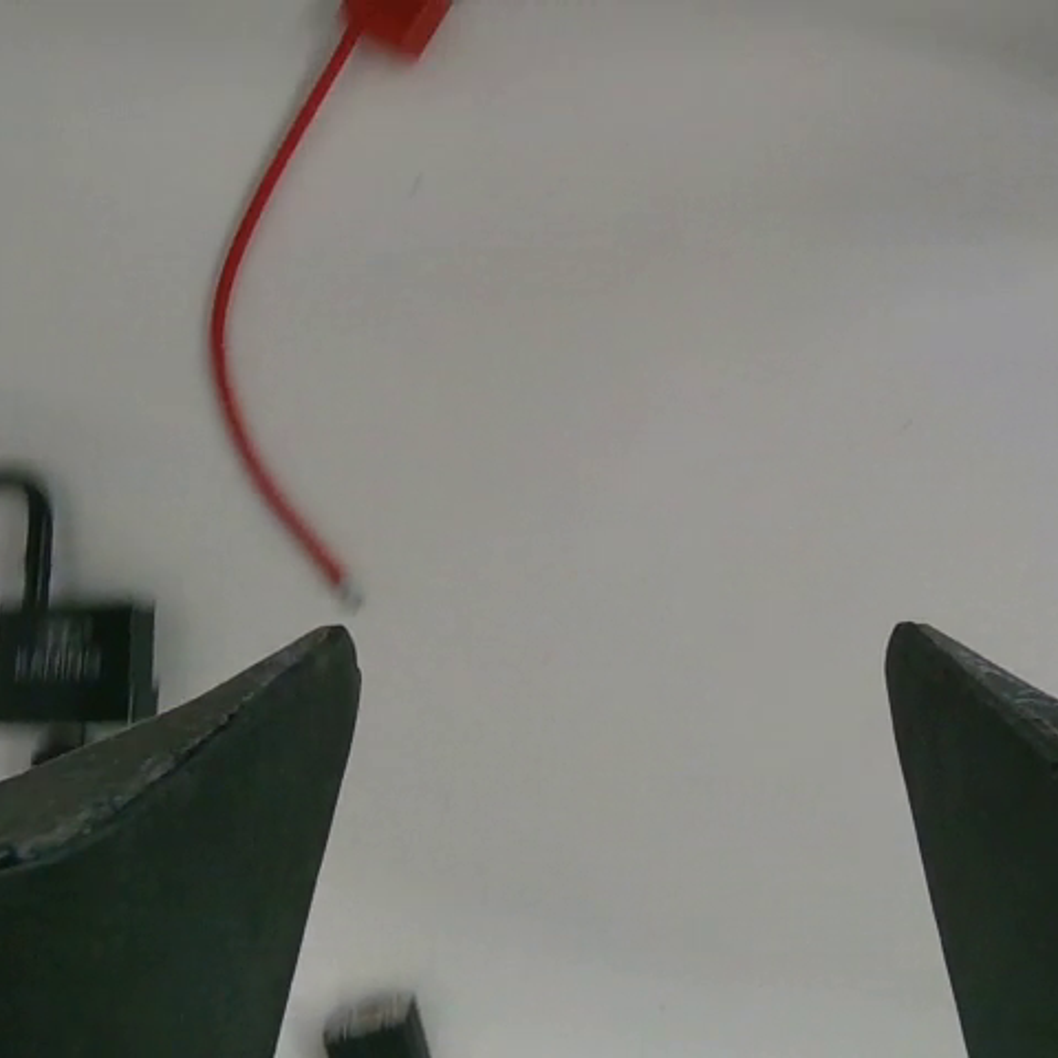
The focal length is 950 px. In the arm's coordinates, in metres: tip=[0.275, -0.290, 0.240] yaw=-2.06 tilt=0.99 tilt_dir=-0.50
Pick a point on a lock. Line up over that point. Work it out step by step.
Lock: at (76, 644)
Going straight down, the gripper lands at: (623, 637)
Gap right in the picture ≈ -0.201 m
Gap up in the picture ≈ -0.001 m
Picture right, in the arm's axes = (cos(yaw), sin(yaw)) = (cos(-2.06), sin(-2.06)) = (-0.470, -0.883)
Picture up, in the arm's axes = (-sin(yaw), cos(yaw)) = (0.883, -0.470)
Move = gap right · picture right + gap up · picture up = -0.201 · (-0.470, -0.883) + (-0.001) · (0.883, -0.470) = (0.094, 0.178) m
Target = tip + move = (0.275, -0.290) + (0.094, 0.178) = (0.369, -0.112) m
Length of the move = √(0.094² + 0.178²) = 0.201 m
Lined up before the move (within 0.02 m)? 0.201 ≥ 0.02, so no
